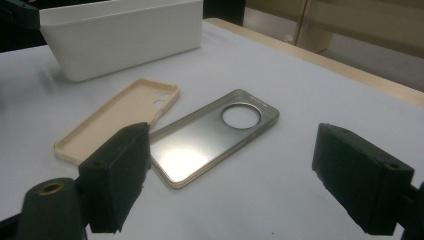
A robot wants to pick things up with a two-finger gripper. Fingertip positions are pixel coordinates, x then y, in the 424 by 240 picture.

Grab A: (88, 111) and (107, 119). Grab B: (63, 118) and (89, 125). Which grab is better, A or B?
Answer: A

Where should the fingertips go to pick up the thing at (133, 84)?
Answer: [[98, 101], [123, 107]]

